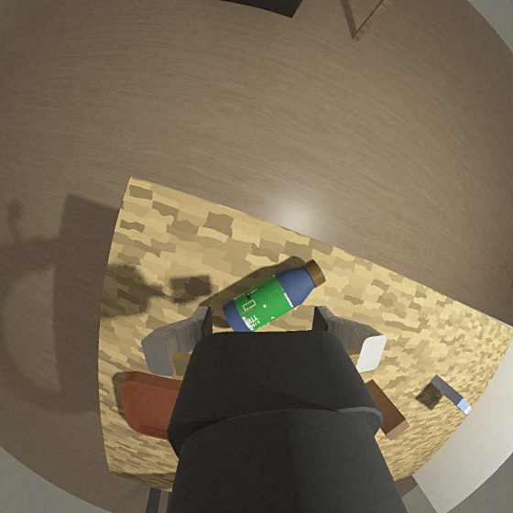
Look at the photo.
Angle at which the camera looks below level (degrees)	79
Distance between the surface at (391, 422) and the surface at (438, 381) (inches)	8.7
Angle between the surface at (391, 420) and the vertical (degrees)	0
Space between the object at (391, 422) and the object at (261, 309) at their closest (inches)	8.7
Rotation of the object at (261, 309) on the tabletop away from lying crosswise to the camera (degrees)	30
